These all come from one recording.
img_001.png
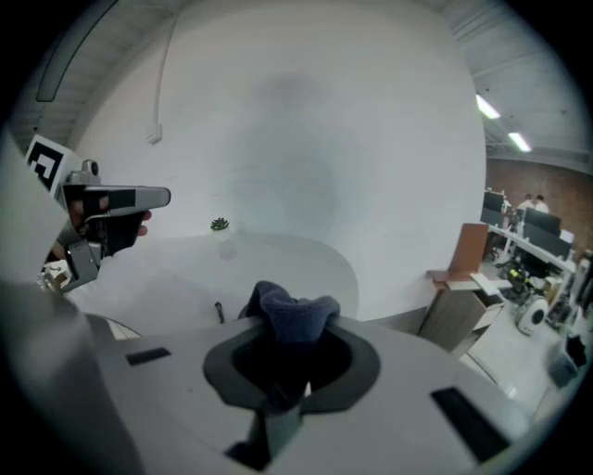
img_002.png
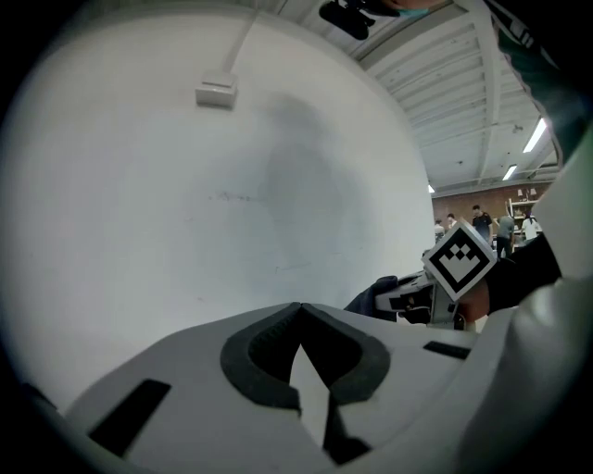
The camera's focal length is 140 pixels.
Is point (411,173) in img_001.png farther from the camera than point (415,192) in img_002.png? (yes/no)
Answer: No.
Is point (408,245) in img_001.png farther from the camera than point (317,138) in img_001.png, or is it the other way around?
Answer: Point (408,245) in img_001.png.
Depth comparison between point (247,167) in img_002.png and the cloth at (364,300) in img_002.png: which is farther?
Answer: Point (247,167) in img_002.png.
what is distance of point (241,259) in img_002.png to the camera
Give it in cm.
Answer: 25.4 cm.
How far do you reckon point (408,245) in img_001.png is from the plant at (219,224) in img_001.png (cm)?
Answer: 87.4 cm.
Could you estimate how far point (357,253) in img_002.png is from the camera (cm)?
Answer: 42.8 cm.
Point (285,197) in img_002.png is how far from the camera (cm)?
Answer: 30.8 cm.
